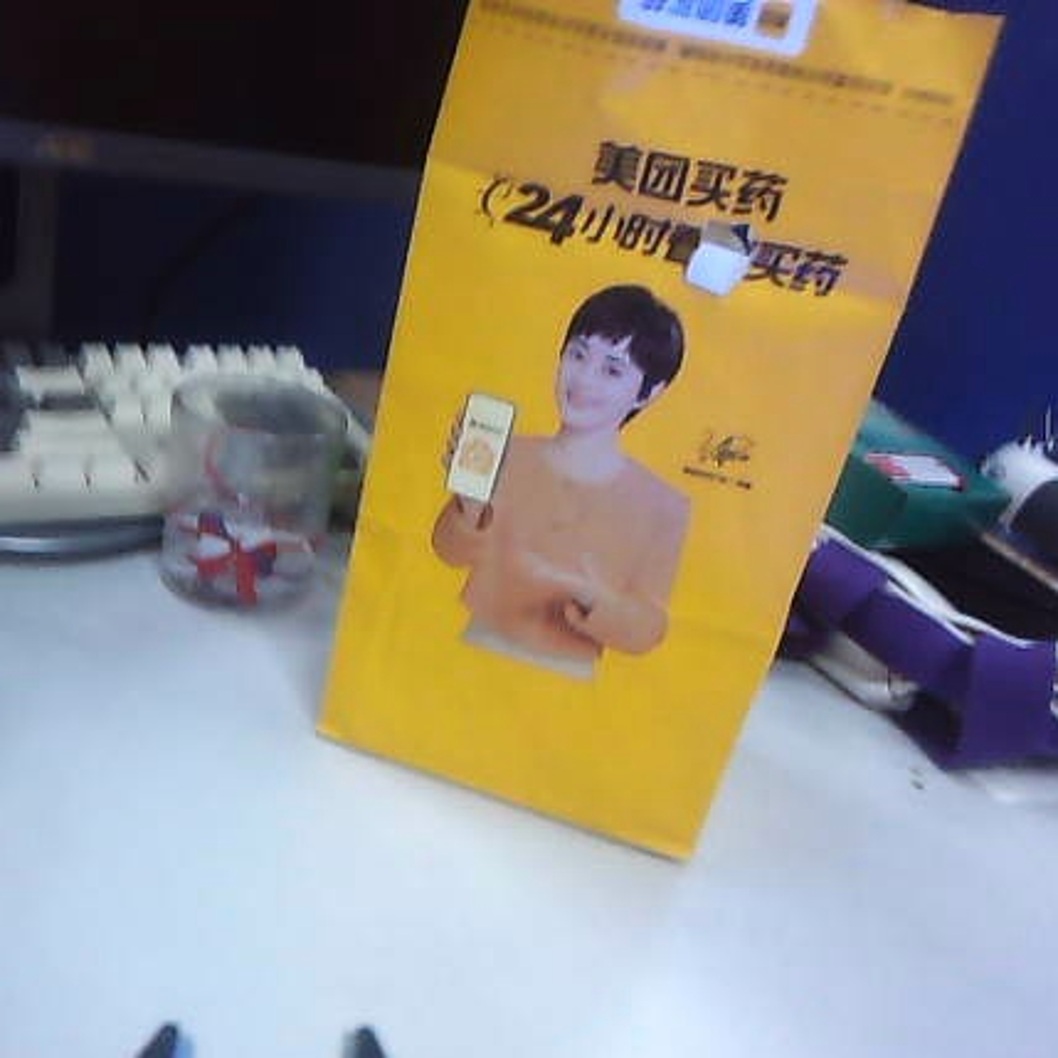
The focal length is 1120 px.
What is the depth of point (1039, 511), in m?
0.61
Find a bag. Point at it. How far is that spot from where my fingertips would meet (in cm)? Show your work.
Where the fingertips would meet: at (266, 1043), depth ≈ 9.5 cm
Bag: at (627, 445), depth ≈ 36.2 cm
Ahead = object depth - fingertip depth = 36.2 - 9.5 = 26.7 cm
Right of the fingertips ≈ 9.1 cm
Down from the fingertips ≈ -8.6 cm
Total distance = √(ahead² + right² + down²) = √(26.7² + 9.1² + (-8.6)²) = 29.5 cm
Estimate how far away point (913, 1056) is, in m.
0.35
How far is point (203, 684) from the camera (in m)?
0.46
